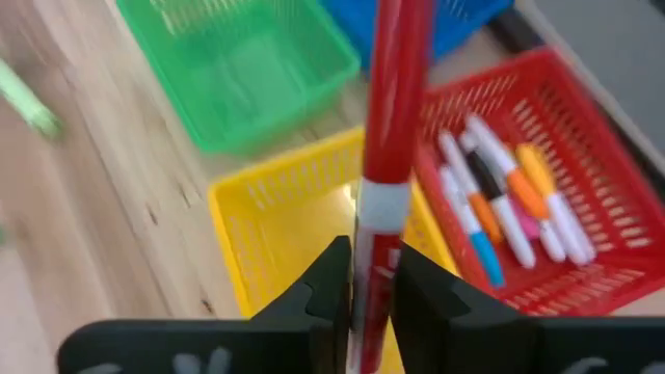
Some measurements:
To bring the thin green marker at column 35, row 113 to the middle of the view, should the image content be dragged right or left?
right
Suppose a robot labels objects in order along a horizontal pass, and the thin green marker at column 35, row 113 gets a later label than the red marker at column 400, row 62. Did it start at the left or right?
right
